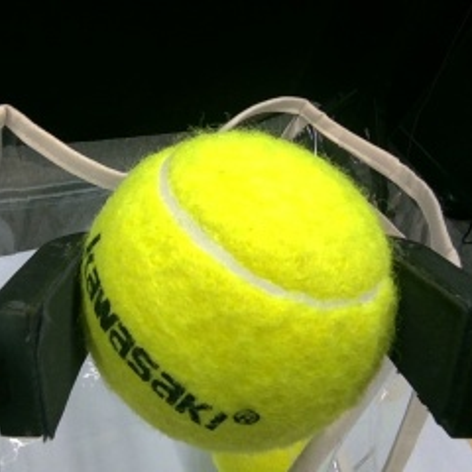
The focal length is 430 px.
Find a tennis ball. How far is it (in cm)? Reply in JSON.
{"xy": [238, 295], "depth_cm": 6.6}
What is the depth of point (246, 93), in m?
1.276
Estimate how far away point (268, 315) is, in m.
0.066
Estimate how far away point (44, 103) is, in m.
1.107
